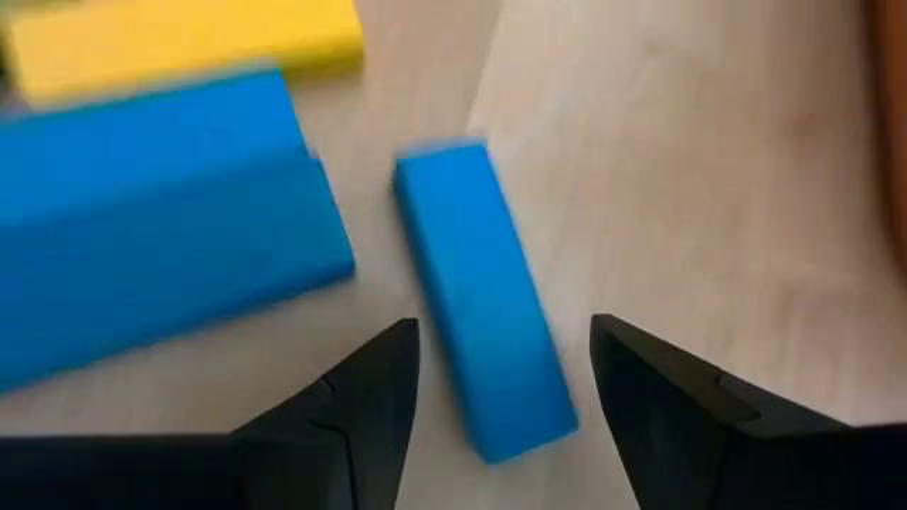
**Question:** Should the gripper move to the right or to the left in order to pull away from the yellow block located at <89, 48>?
**Answer:** right

**Question:** When the yellow block located at <89, 48> is moved to the blue block located at <464, 241>, does it go right or left in the photo?
**Answer:** right

**Question:** From what you can see on screen, is the blue block located at <464, 241> up or down from the yellow block located at <89, 48>?
**Answer:** down

